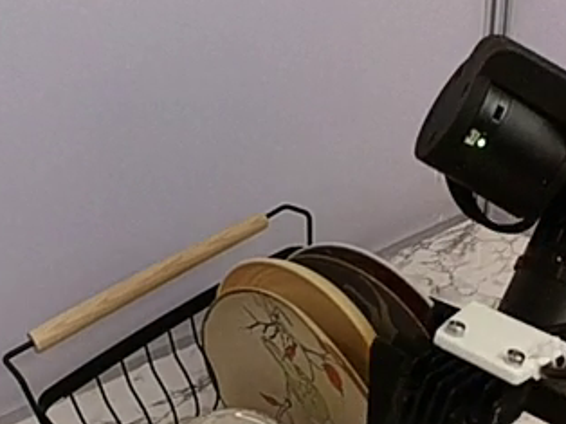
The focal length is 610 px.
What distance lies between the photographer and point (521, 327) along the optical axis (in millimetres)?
229

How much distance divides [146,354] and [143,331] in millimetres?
216

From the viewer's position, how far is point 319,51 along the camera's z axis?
72.2cm

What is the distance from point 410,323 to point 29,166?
1.259 ft

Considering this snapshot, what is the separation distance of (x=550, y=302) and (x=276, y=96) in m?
0.505

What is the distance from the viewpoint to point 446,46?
85.0cm

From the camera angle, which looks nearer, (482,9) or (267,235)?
(267,235)

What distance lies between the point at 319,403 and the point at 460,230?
548 millimetres

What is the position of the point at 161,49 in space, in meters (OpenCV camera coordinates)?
(-0.125, -0.166, 0.602)

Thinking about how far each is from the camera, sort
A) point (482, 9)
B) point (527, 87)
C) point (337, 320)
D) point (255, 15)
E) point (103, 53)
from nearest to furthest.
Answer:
point (527, 87)
point (337, 320)
point (103, 53)
point (255, 15)
point (482, 9)

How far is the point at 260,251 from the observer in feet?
2.551

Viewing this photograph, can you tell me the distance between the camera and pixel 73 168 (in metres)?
0.590

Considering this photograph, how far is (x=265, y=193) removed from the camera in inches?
29.55

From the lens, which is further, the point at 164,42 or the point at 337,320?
the point at 164,42

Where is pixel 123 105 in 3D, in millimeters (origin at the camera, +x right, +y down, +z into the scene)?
(-162, -108, 600)

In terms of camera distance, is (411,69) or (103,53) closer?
(103,53)

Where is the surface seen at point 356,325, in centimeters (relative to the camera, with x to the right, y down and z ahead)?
(5.2, 8.1, 42.6)

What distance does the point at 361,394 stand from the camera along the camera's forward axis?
43.1 centimetres

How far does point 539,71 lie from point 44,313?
55.4 cm

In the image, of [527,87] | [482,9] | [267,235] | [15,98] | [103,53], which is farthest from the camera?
[482,9]

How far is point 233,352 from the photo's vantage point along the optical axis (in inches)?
20.70

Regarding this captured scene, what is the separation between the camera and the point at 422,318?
17.17 inches

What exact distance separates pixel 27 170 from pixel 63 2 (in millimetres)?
163
